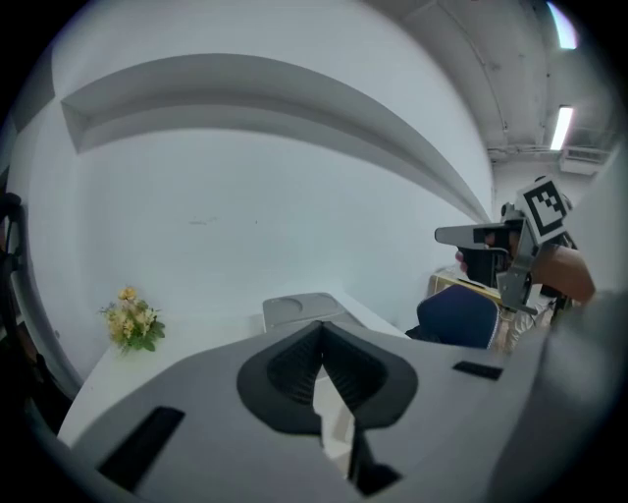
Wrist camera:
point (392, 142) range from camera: 23.3 inches
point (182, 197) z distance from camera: 12.7 inches
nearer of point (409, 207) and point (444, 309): Point (444, 309)
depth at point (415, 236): 31.8 inches
